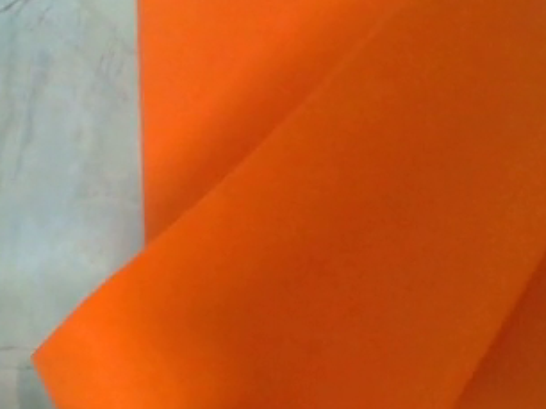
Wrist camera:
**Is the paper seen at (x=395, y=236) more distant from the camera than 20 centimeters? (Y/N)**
N

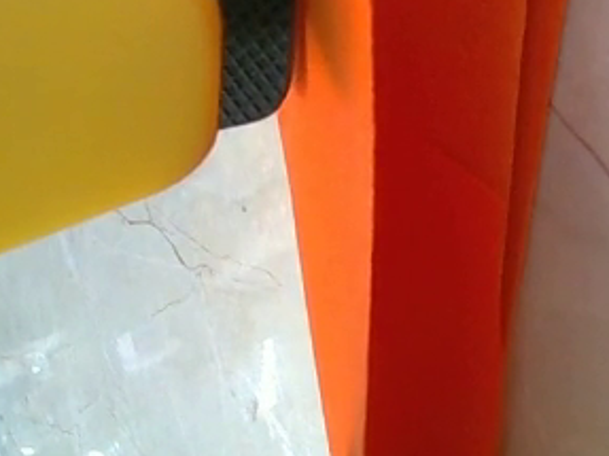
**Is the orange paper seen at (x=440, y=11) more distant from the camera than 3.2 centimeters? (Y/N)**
Y

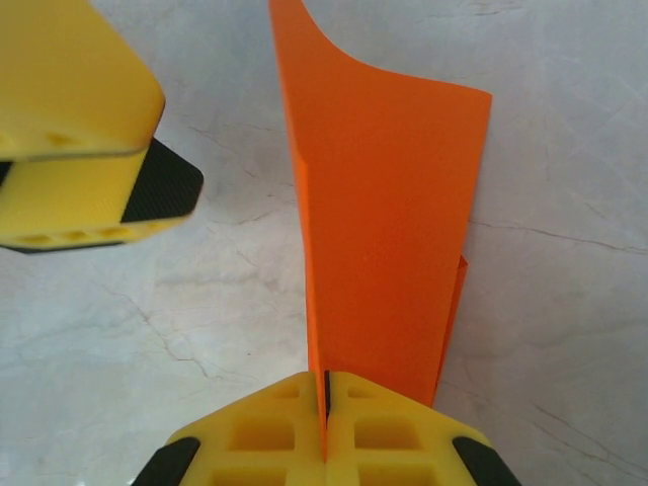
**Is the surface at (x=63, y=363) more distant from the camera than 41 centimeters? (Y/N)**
N

